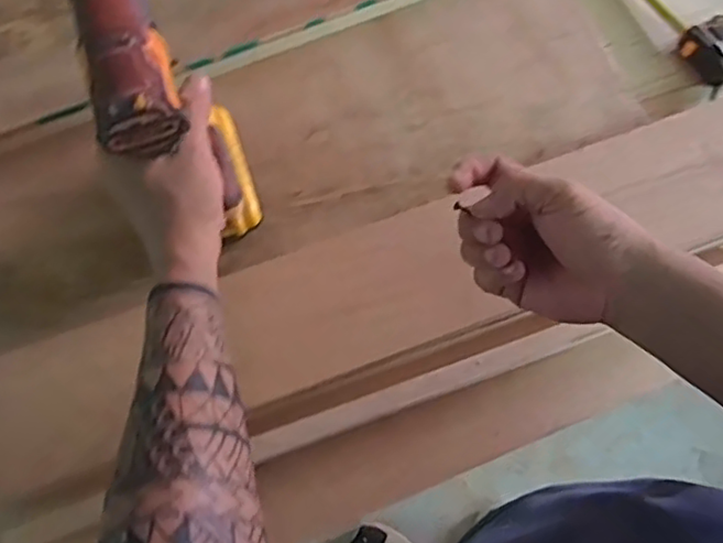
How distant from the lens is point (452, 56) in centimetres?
67.0

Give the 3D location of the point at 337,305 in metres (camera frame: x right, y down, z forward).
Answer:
(-0.022, 0.030, 0.570)

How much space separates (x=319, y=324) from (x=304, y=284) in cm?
3.8

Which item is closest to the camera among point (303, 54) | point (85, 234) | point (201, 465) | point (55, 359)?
point (201, 465)

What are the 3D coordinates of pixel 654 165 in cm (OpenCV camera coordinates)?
(26.5, -9.4, 61.6)

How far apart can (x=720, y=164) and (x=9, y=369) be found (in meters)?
0.64

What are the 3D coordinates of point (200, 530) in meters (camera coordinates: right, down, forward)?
(-0.086, 0.138, 0.343)

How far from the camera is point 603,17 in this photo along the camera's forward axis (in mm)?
726

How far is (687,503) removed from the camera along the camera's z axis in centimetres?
35.2

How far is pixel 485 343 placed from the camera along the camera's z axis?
1.844 ft

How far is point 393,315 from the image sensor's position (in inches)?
22.44

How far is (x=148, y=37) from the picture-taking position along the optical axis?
415 mm

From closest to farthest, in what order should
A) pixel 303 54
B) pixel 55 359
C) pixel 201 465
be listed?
pixel 201 465
pixel 55 359
pixel 303 54

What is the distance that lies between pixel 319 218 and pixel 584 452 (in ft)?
3.70

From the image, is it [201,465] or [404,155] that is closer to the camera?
[201,465]

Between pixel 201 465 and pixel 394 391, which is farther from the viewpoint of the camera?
pixel 394 391

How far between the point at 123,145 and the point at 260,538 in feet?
0.83

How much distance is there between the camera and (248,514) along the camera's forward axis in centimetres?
37.6

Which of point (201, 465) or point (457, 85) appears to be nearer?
point (201, 465)

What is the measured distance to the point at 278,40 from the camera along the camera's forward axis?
0.66m

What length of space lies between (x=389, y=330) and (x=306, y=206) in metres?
0.14

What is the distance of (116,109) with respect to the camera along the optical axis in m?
0.39

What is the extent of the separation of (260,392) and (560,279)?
0.822 feet
